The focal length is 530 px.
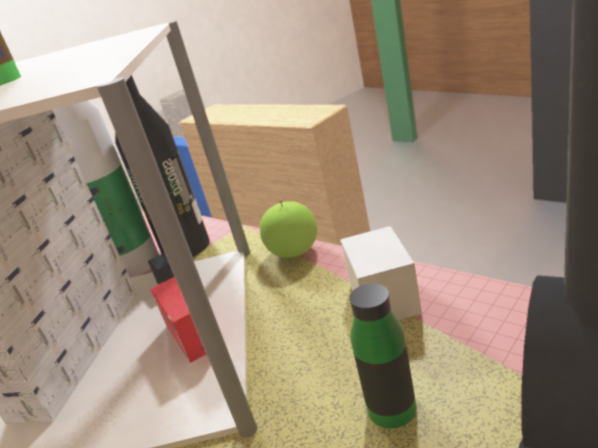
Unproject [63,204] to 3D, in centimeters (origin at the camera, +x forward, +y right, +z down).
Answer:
(58.9, -26.1, -2.1)

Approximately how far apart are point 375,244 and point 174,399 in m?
0.26

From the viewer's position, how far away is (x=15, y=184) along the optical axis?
524mm

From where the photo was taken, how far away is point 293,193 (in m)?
1.77

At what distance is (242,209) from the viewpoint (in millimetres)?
1999

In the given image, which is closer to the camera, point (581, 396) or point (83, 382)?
point (581, 396)

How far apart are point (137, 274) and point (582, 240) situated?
0.64 metres

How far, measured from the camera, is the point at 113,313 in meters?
0.65

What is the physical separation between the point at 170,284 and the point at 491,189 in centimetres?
240.6

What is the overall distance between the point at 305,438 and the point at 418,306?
184 millimetres

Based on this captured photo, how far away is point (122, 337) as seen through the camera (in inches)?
24.86

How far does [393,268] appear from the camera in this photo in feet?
1.74

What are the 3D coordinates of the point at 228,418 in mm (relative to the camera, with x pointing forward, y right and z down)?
(483, -64, 177)

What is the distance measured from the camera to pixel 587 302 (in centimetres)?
26.3

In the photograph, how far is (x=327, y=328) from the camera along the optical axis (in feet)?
1.88

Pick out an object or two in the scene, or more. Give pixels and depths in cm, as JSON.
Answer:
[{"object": "bottle", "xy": [382, 358], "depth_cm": 40.5}, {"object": "box", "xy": [384, 268], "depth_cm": 53.2}]
